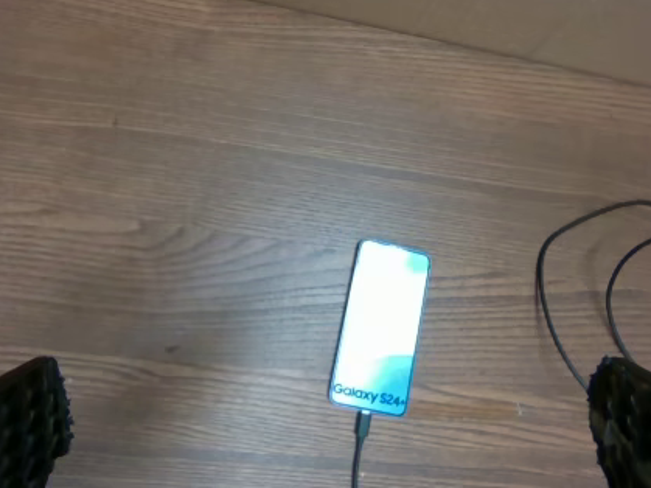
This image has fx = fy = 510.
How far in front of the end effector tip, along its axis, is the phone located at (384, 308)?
12.9 inches.
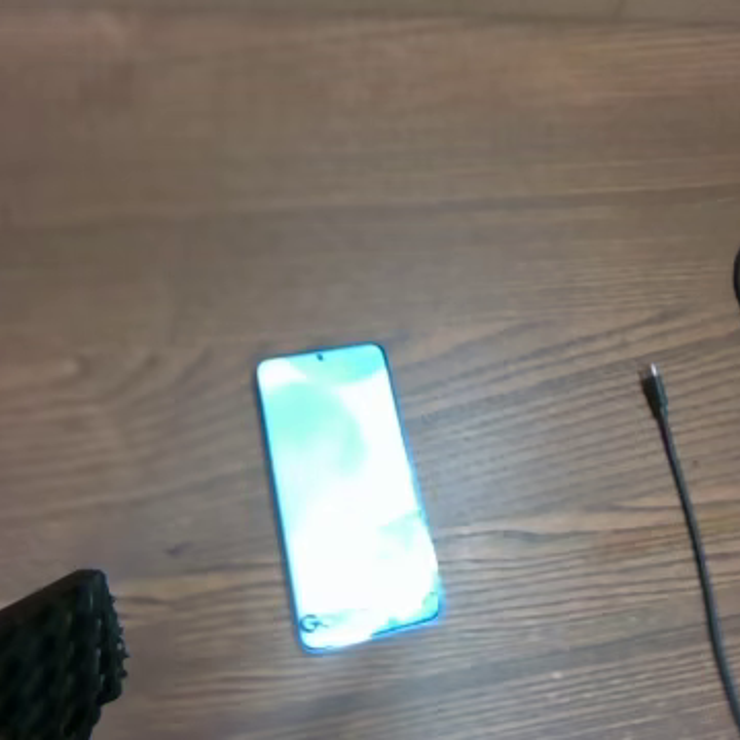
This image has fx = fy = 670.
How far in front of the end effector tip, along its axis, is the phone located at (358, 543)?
8.0 inches.
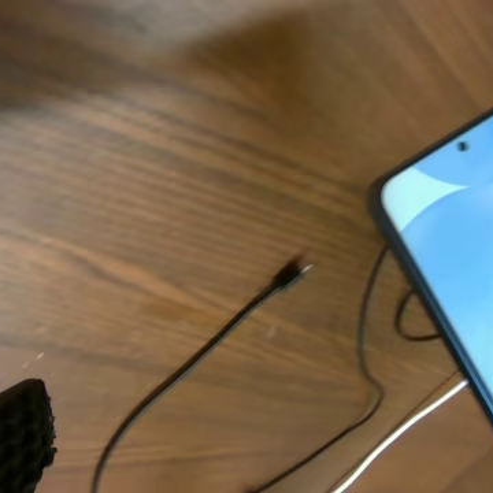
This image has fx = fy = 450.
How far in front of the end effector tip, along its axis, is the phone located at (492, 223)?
2.7 inches.
